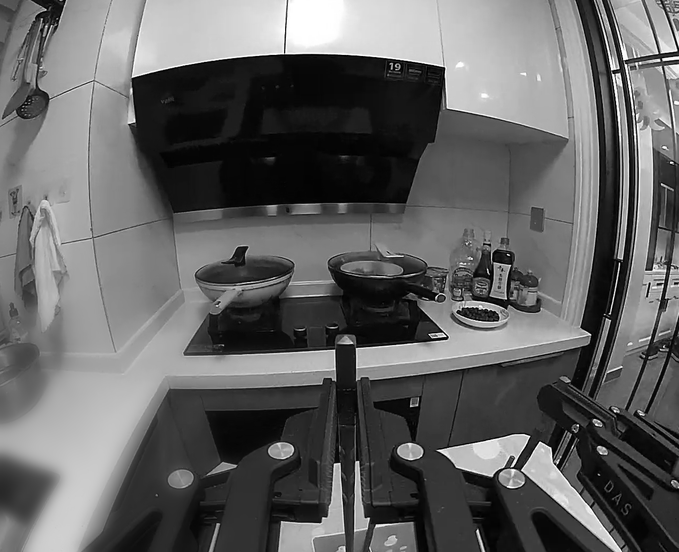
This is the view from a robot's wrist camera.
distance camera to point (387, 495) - 0.06 meters.
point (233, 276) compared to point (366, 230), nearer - Point (233, 276).
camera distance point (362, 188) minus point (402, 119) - 0.30 meters.
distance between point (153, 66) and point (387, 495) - 1.06 meters.
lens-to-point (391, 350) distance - 0.86 meters.
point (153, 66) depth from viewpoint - 0.69 meters.
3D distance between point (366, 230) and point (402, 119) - 0.53 meters.
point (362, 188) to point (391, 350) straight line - 0.61 meters.
